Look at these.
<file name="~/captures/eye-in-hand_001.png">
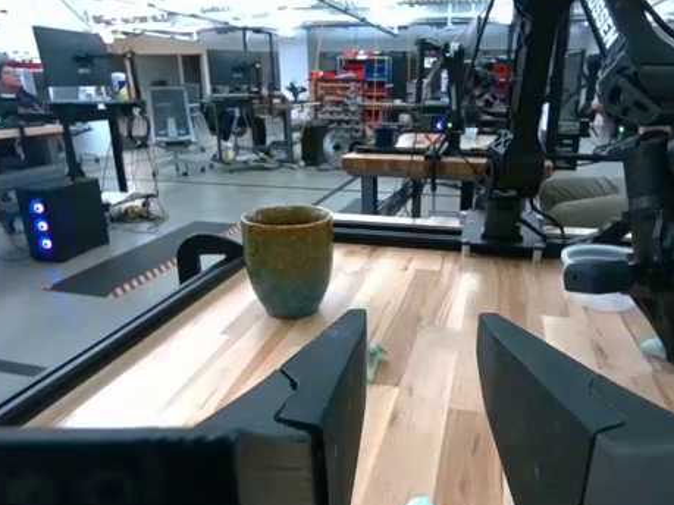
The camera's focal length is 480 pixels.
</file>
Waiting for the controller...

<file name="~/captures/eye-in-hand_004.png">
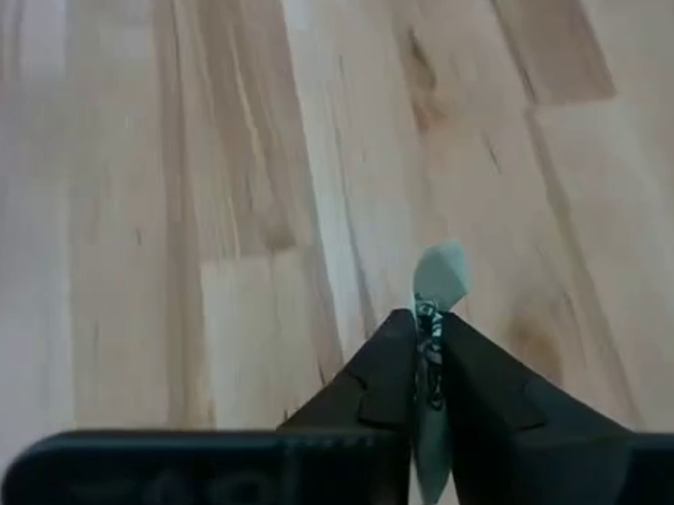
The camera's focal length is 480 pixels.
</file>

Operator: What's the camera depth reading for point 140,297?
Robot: About 17.0 cm.
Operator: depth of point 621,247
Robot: About 17.1 cm.
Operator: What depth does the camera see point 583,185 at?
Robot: About 17.8 cm.
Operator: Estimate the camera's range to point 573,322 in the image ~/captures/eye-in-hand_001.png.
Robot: About 51.0 cm.
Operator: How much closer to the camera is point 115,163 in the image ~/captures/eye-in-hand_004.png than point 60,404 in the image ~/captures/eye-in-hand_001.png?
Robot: 24.1 cm.
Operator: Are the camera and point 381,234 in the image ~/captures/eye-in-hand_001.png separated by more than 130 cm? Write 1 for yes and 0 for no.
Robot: 0
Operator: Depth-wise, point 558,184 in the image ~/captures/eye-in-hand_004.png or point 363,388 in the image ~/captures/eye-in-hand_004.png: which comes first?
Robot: Point 363,388 in the image ~/captures/eye-in-hand_004.png.
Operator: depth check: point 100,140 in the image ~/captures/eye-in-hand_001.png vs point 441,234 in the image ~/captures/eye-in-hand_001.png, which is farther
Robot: Point 100,140 in the image ~/captures/eye-in-hand_001.png.
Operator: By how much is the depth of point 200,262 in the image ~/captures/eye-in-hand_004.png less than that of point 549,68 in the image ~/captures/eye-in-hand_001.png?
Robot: 43.3 cm.
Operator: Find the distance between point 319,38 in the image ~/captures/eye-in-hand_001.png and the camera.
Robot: About 517.0 cm.
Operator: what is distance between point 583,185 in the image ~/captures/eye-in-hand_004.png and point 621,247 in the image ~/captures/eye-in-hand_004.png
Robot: About 2.8 cm.
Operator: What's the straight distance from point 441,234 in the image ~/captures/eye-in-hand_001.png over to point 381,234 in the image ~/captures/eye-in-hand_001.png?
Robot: About 10.3 cm.
